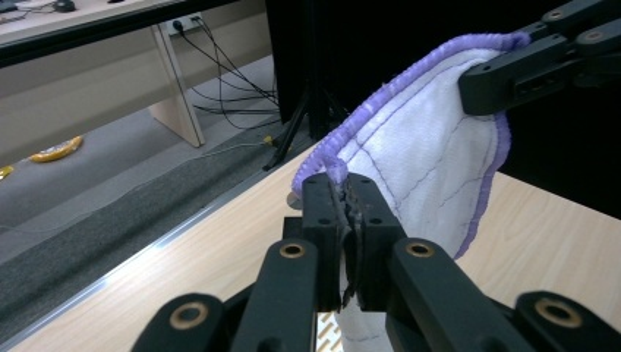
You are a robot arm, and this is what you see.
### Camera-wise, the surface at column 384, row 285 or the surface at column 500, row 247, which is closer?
the surface at column 384, row 285

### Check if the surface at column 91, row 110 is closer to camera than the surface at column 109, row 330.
no

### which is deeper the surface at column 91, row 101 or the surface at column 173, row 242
the surface at column 91, row 101

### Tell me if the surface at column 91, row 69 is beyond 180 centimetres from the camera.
no

